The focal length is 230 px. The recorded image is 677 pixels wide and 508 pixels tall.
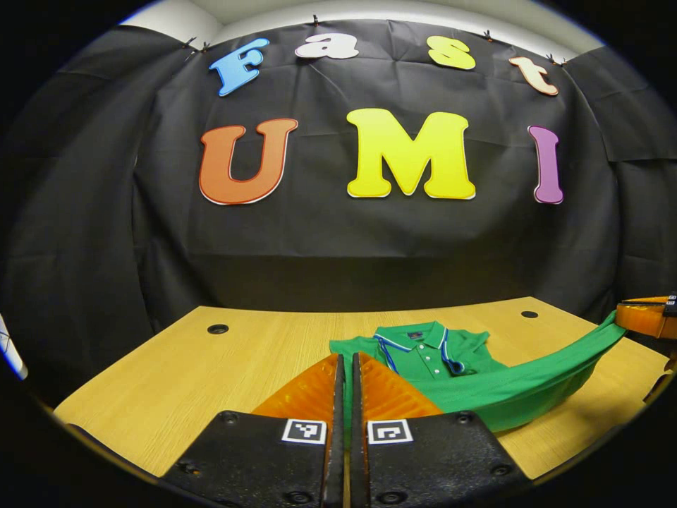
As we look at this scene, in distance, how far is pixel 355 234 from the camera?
21.97 inches

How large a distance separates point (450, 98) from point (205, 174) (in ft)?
2.64

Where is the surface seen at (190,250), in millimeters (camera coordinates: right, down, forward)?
(-427, -12, 549)

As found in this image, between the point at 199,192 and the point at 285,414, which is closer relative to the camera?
the point at 285,414

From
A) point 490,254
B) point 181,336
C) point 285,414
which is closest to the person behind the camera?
point 285,414

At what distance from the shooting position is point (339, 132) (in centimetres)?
53.1

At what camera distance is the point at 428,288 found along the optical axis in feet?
1.89

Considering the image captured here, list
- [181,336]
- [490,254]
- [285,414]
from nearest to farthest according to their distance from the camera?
[285,414]
[181,336]
[490,254]

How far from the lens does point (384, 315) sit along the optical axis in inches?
22.59

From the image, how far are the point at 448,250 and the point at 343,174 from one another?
35.7 centimetres

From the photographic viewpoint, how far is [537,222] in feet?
1.76

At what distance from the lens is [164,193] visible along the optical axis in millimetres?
497

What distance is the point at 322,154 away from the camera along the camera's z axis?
0.54 metres

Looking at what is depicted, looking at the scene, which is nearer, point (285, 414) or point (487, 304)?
point (285, 414)

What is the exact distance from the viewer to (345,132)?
1.734 ft

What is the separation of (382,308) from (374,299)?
40 mm

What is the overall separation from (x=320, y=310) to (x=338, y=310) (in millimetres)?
50

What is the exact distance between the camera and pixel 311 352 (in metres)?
0.41

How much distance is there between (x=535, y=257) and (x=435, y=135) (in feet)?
1.78

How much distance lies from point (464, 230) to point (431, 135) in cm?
31.6

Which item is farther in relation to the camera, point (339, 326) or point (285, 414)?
point (339, 326)

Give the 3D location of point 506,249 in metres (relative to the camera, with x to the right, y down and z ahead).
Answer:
(0.514, -0.019, 0.554)

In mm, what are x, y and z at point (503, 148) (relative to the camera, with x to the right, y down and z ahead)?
(538, -402, 519)
